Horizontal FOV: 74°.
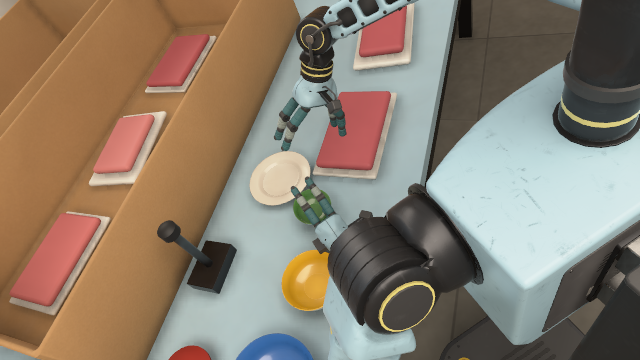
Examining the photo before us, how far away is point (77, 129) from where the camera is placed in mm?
1435

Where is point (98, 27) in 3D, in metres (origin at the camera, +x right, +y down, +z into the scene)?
(-0.770, -0.530, 1.481)

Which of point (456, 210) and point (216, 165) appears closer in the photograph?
point (456, 210)

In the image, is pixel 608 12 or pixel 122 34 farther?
pixel 122 34

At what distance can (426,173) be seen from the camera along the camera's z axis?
3.682ft

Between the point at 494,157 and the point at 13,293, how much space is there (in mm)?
1328

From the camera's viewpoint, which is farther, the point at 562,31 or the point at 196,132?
the point at 562,31

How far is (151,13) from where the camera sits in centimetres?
169.2

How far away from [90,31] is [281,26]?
65.1 cm

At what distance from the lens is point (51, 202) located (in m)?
1.369

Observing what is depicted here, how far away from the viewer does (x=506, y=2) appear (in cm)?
249.6

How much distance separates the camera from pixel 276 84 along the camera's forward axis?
4.695 feet

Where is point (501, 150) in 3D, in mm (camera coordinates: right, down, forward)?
(170, -28, 399)

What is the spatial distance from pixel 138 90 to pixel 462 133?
1461mm

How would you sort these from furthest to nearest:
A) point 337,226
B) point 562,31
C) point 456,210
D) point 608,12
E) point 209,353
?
point 562,31, point 209,353, point 337,226, point 456,210, point 608,12

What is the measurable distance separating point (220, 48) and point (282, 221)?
0.505 metres

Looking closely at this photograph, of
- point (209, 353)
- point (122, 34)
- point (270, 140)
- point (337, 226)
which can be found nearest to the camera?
point (337, 226)

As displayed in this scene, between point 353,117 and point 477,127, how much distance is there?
2.546 feet

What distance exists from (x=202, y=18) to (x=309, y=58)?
116.9 centimetres

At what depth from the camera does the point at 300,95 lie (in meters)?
0.795

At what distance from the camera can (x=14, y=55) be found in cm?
182.1

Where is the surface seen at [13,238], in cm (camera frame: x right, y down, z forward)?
(-91.3, 17.4, 127.0)

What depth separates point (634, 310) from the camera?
336mm
